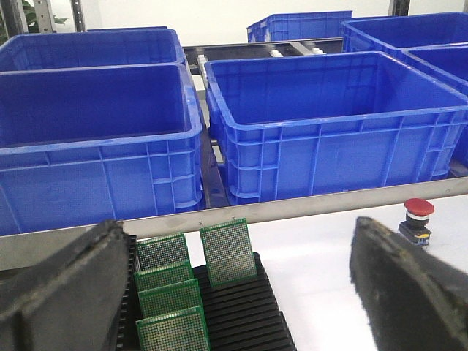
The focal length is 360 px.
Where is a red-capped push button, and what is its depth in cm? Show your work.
Position in the image: (417, 206)
Edge pixels: (406, 207), (433, 207)
Size in the image = 433 - 406 = 27 px
Physical size ≈ 3.7 cm
Depth = focal length × physical size / size in the image = 360 × 3.7 / 27 = 49.3 cm
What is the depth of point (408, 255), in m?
0.080
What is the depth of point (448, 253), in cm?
52.8
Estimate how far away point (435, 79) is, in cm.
69.3
